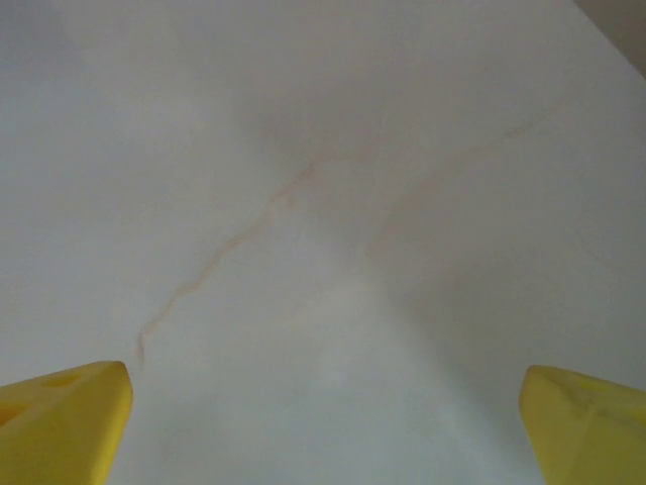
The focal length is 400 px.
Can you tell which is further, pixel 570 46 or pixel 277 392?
pixel 570 46

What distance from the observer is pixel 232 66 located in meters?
0.200

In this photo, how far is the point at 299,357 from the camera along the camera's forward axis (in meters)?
0.143

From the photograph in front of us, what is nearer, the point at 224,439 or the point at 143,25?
the point at 224,439

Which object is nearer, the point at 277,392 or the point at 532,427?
the point at 532,427

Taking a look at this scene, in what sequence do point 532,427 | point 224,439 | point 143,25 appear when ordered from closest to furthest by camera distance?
1. point 532,427
2. point 224,439
3. point 143,25

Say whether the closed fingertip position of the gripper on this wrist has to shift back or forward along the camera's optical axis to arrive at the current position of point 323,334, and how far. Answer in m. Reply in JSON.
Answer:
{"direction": "forward", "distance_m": 0.053}

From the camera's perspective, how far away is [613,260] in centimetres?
16.4

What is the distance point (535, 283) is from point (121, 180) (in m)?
0.178

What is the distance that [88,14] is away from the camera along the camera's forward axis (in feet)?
0.699

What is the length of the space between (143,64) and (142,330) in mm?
136

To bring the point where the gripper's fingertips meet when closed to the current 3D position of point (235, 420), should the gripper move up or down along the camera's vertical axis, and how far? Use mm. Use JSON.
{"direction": "down", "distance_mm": 27}

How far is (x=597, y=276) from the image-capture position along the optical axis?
0.160m

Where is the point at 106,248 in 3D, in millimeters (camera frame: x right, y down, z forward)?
(-85, 2, 157)

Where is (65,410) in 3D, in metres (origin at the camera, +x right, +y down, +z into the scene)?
(-0.047, 0.031, 0.072)

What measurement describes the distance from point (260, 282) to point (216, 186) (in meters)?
0.048

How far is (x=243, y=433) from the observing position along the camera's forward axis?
0.433 ft

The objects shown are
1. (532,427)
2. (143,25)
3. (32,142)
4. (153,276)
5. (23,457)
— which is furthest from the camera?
(143,25)

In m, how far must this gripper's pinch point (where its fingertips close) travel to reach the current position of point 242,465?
0.058

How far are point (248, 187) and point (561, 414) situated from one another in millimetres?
135

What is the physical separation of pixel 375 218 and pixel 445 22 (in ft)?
0.438

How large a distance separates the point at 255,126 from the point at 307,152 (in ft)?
0.091

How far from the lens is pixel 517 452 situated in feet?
0.436

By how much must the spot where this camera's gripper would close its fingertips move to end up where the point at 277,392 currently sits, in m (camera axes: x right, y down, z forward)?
(-0.017, 0.018, 0.044)

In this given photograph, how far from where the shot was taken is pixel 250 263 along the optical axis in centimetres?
15.7

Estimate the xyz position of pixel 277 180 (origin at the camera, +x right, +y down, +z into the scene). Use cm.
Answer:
(-1.9, -2.7, 17.3)

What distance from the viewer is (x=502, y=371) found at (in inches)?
5.65
